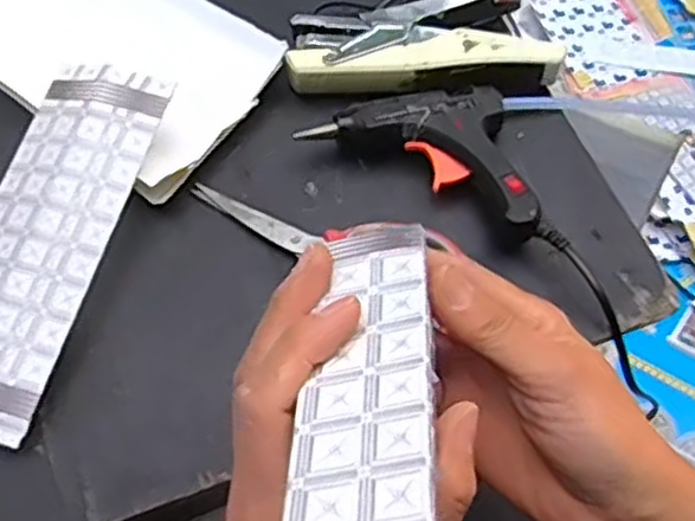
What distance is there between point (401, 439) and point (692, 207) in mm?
877

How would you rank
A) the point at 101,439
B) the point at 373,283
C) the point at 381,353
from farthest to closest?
the point at 101,439
the point at 373,283
the point at 381,353

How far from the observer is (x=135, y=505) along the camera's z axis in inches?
15.75

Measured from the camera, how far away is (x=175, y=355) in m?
0.433

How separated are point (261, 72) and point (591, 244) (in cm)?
22.1

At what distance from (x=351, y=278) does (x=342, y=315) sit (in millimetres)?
31

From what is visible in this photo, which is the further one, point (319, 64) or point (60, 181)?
point (319, 64)

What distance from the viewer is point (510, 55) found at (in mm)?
501

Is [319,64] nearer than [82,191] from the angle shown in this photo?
No

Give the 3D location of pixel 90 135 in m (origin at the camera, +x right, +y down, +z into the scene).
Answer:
(-0.143, -0.069, 0.461)

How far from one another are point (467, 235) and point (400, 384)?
23.4cm

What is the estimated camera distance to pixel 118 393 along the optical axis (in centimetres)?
42.5

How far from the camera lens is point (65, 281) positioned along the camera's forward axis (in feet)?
1.416

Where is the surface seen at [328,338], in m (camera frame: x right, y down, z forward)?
(-0.006, 0.025, 0.262)

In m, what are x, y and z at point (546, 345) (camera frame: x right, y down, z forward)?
(0.076, 0.032, 0.315)

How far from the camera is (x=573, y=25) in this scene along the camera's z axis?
1.177m

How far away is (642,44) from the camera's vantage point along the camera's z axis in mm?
1164

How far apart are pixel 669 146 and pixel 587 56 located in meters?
0.644

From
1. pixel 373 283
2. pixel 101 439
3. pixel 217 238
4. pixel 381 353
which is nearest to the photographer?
pixel 381 353

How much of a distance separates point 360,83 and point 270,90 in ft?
0.189

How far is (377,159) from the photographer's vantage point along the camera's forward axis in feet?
1.606

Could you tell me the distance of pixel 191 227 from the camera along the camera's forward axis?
0.472 metres

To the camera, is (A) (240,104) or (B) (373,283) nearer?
(B) (373,283)
